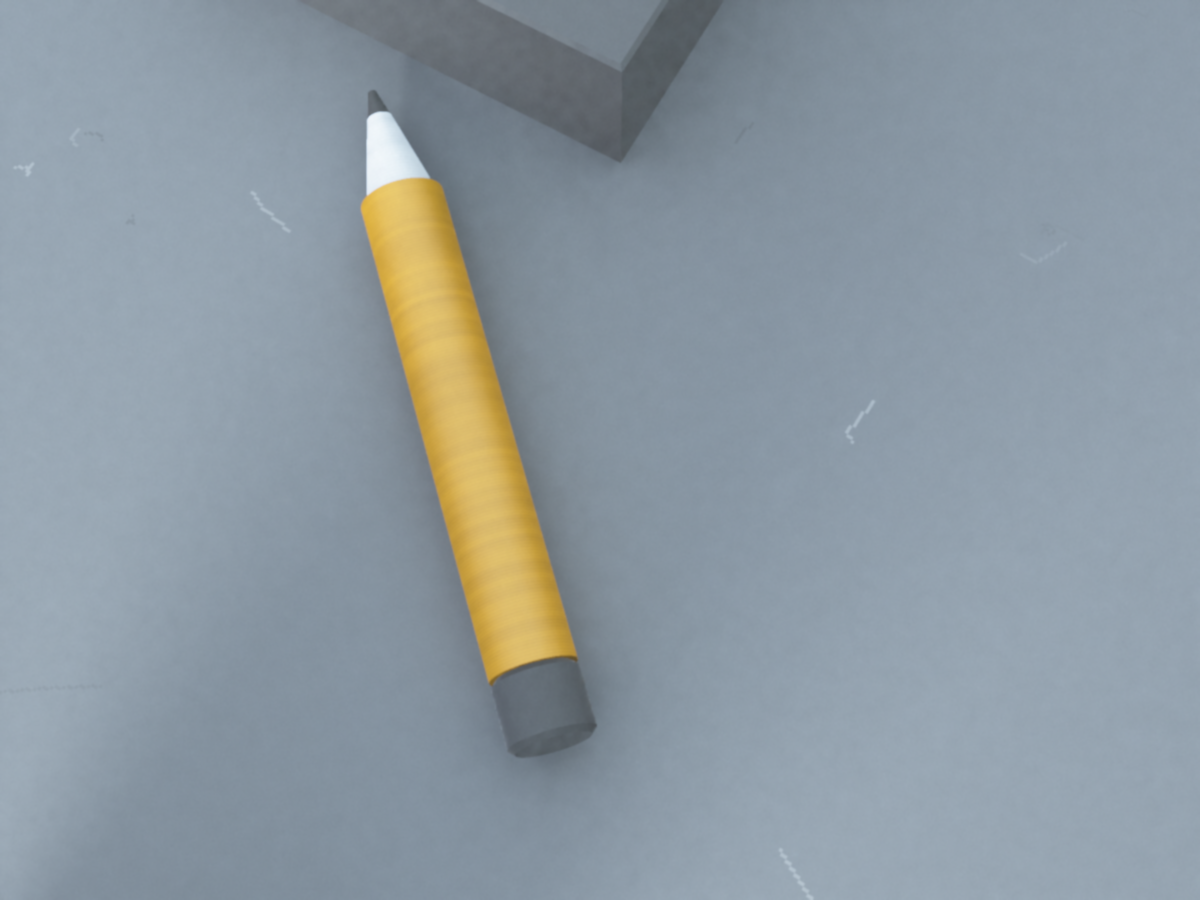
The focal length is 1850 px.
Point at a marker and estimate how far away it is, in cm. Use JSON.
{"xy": [472, 452], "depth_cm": 28.9}
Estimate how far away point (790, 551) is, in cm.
29.8
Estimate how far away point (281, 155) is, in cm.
32.3
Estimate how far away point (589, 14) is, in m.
0.29
